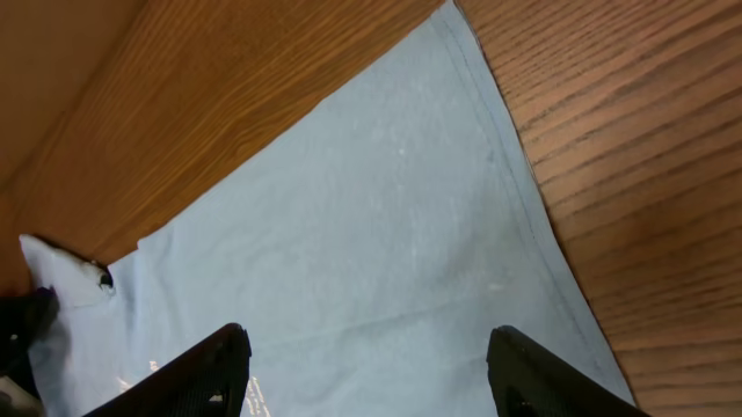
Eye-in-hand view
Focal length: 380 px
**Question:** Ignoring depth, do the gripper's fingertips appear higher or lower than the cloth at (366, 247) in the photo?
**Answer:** lower

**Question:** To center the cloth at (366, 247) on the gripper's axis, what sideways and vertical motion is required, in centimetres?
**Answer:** 0.1 left, 5.3 down

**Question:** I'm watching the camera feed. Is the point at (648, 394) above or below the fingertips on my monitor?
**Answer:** below

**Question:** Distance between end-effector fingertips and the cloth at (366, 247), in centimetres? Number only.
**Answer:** 14.8

